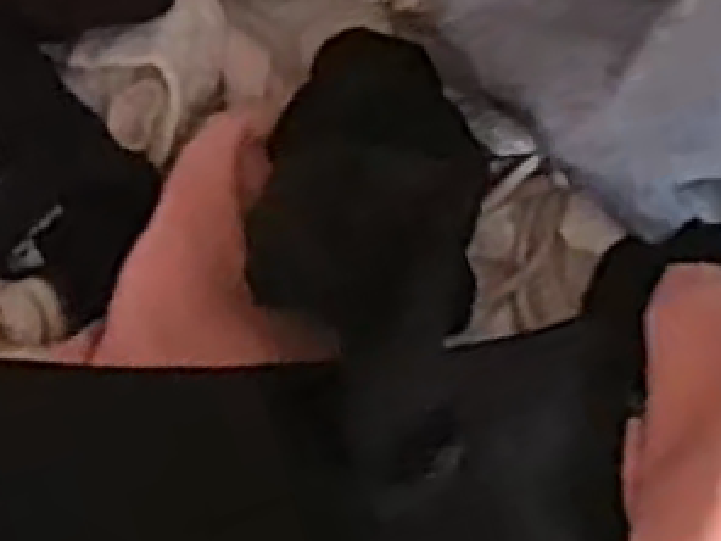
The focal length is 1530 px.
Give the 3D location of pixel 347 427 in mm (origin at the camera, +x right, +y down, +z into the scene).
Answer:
(-4, 46, 456)

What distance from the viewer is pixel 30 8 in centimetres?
48.5

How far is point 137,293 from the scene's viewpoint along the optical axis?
1.443 ft

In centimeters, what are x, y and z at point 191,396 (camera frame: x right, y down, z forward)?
(-4.8, 3.5, 43.2)

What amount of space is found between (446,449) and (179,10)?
6.60 inches

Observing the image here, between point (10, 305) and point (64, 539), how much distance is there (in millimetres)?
84

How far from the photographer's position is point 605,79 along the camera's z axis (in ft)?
1.56

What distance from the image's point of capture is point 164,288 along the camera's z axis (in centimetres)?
44.5

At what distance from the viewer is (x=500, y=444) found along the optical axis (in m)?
0.48

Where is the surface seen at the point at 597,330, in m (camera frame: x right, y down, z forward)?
(0.077, 0.019, 0.500)

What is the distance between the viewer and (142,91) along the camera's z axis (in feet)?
1.62

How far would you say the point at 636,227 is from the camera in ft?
1.69

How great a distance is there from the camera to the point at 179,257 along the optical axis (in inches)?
17.81

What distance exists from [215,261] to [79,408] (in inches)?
2.65

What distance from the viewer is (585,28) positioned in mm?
475
